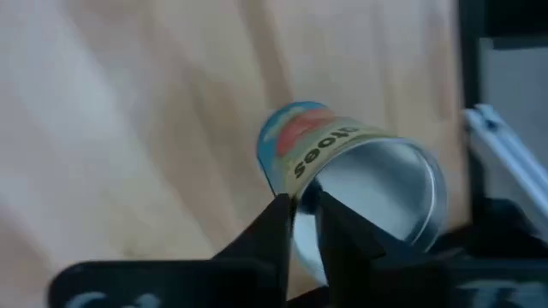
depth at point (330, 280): 9 cm
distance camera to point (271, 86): 18 cm
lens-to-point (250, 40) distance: 17 cm
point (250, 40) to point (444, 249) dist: 24 cm
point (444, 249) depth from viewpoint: 25 cm
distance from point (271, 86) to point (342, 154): 9 cm
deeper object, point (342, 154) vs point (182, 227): point (182, 227)
